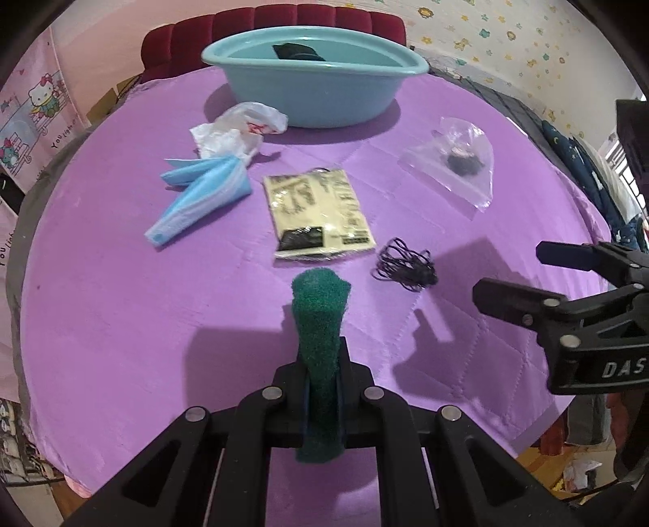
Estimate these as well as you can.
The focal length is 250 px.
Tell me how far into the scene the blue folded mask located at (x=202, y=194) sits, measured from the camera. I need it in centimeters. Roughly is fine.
16 centimeters
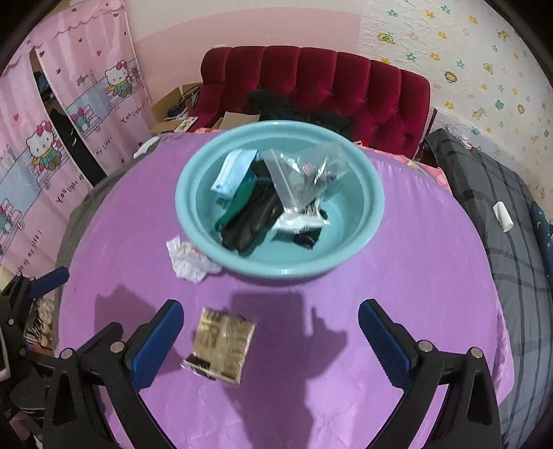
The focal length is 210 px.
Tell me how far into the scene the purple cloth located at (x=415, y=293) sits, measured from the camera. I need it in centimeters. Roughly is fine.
26 centimeters
